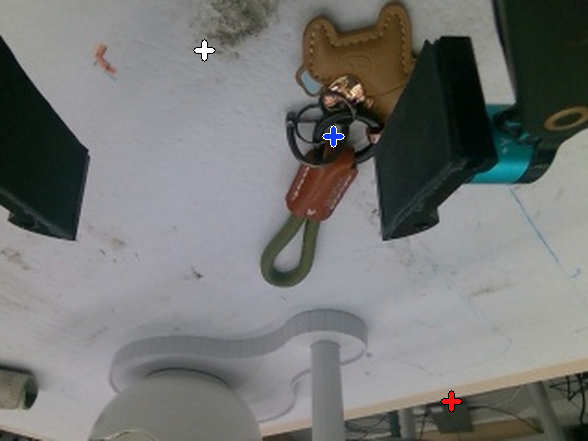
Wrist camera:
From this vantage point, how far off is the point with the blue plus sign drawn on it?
6.6 inches.
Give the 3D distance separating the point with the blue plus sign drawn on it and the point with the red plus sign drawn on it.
79.9 inches.
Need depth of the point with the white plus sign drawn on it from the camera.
5.7 inches.
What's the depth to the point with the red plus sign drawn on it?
73.5 inches.
